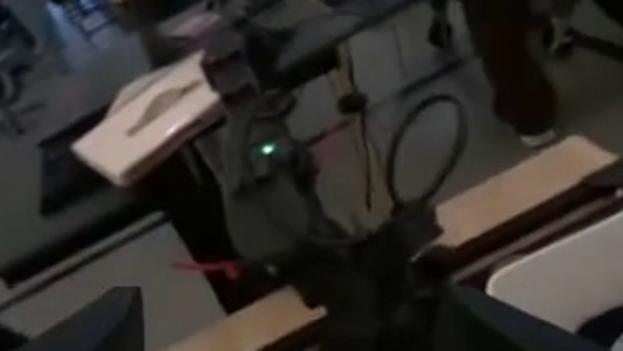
The distance from the camera to point (442, 38) exceeds that to point (197, 82) by 78.7 inches.
Going straight from point (49, 214) to point (293, 205) covers 31.4 inches.
Comparing how far point (141, 182) and point (440, 141) are from the camera, the farther is point (440, 141).
The estimated depth of point (293, 205) from the camera is 20.2 inches.
From the viewpoint of this photo, point (49, 214) is 45.9 inches away.
In this image, the depth of point (247, 11) is roughly 51.2 inches.
